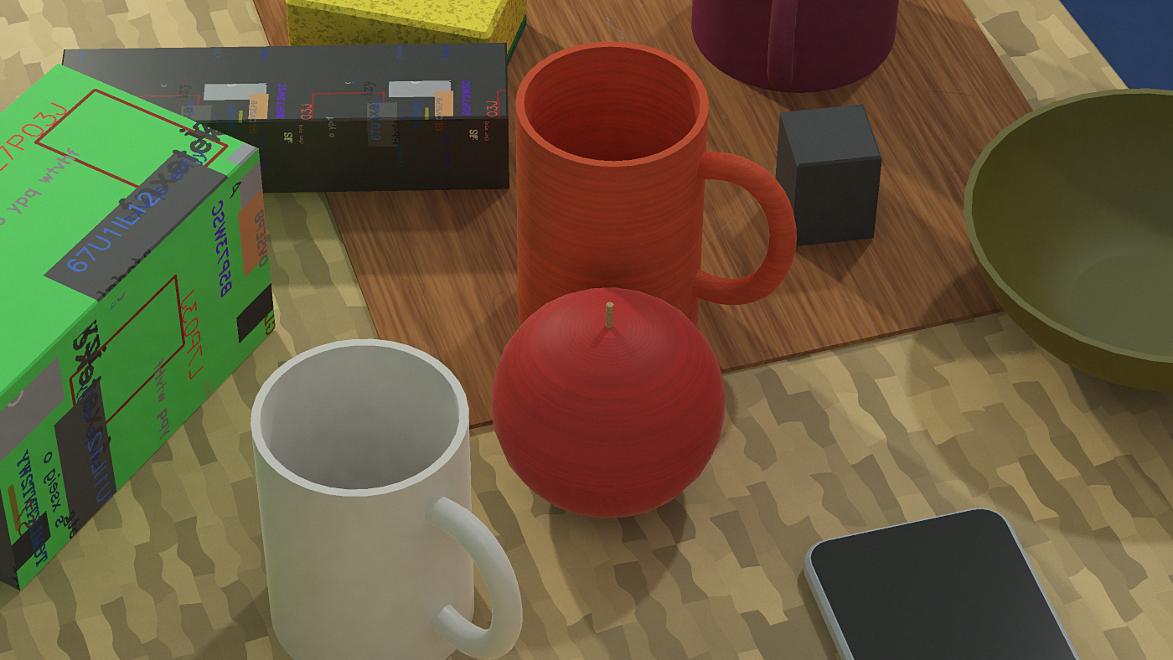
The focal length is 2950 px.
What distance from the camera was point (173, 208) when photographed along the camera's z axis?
3.396 feet

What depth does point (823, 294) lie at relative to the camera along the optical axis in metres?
1.136

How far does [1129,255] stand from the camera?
3.763 feet

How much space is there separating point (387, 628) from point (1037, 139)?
33.6cm

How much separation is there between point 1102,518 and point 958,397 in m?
0.076

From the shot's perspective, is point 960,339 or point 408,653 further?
point 960,339

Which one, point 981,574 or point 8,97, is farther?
point 8,97

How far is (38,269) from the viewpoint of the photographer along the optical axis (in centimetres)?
101.3

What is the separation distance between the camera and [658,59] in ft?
3.532

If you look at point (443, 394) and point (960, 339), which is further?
point (960, 339)

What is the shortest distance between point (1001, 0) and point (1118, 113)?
0.447ft

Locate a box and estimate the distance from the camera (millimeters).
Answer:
[335, 109], 1152 millimeters

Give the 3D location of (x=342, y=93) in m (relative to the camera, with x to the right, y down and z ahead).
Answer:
(-0.096, -0.093, 1.159)

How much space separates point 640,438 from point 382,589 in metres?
0.105

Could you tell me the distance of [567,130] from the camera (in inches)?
43.37

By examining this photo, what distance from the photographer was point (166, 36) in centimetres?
124.8

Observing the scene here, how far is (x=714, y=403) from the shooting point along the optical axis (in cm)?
102.6

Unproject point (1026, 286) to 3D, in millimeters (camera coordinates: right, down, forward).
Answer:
(168, -16, 1124)
